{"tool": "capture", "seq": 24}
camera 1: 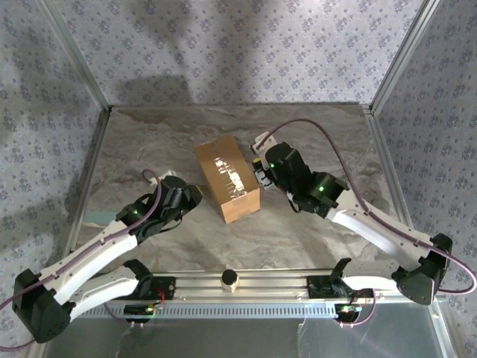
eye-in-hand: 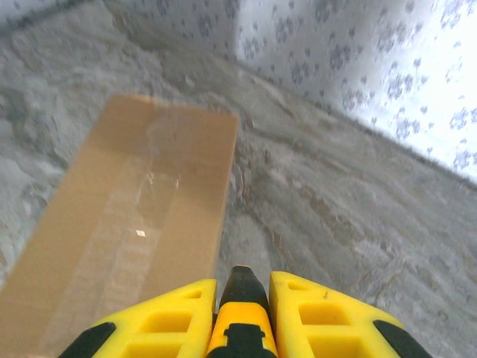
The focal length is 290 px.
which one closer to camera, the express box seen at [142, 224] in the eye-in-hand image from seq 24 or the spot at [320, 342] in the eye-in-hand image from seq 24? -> That's the spot at [320, 342] in the eye-in-hand image from seq 24.
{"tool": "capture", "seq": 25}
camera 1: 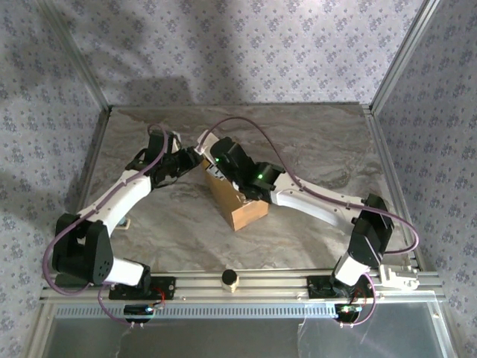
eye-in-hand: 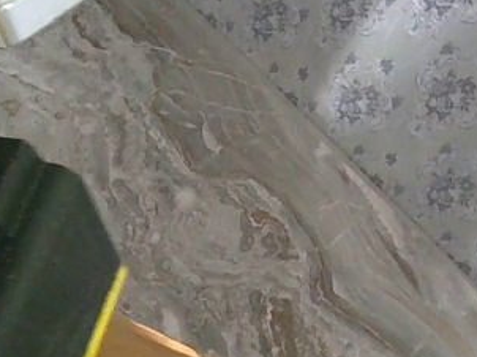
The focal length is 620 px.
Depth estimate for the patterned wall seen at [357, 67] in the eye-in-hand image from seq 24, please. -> Maybe 51.8 cm.
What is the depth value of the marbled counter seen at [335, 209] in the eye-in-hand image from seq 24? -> The marbled counter seen at [335, 209] in the eye-in-hand image from seq 24 sits about 45.9 cm away.
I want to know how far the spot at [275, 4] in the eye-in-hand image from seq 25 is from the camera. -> Looks like 59.0 cm.
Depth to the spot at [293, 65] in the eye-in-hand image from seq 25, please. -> About 60.4 cm from the camera.
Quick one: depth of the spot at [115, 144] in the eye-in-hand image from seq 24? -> Around 25.9 cm.
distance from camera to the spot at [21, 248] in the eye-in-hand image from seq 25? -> Roughly 13.7 cm.
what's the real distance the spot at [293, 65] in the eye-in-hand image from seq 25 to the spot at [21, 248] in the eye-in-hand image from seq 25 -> Roughly 49.3 cm.
